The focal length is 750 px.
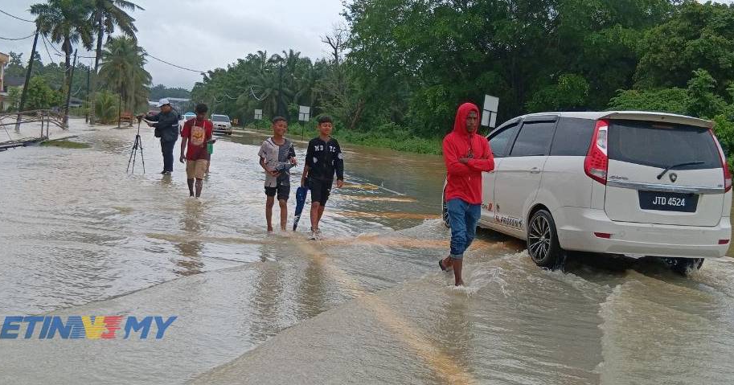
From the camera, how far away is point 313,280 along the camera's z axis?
7159mm

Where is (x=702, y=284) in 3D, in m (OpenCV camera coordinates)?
(3.53, 0.96, 7.86)

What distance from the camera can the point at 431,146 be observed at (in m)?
47.0

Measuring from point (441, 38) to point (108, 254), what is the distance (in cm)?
3282

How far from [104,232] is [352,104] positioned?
2428 inches

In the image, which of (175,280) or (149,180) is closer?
(175,280)

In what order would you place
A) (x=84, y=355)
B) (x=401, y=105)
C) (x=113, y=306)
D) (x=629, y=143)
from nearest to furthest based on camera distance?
(x=84, y=355), (x=113, y=306), (x=629, y=143), (x=401, y=105)

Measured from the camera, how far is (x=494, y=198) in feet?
31.1

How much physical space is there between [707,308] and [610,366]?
2361 millimetres

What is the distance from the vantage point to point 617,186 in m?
7.32

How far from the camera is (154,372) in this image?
14.5ft

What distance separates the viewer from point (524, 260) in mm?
8371

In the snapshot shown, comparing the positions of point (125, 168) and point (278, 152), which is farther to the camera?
point (125, 168)

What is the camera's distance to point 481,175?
6964mm

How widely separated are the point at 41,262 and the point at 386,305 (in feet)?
11.3

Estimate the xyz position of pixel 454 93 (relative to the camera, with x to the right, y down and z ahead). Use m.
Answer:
(4.81, -5.43, 41.04)

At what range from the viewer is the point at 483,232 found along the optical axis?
1074cm

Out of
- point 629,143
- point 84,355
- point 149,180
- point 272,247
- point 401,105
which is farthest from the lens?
point 401,105

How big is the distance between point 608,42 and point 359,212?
2781 cm

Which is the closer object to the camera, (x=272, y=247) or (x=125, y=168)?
(x=272, y=247)

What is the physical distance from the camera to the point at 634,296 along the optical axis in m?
6.94

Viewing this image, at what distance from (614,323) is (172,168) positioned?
44.5 feet

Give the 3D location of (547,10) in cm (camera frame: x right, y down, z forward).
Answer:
(965, -970, 3971)
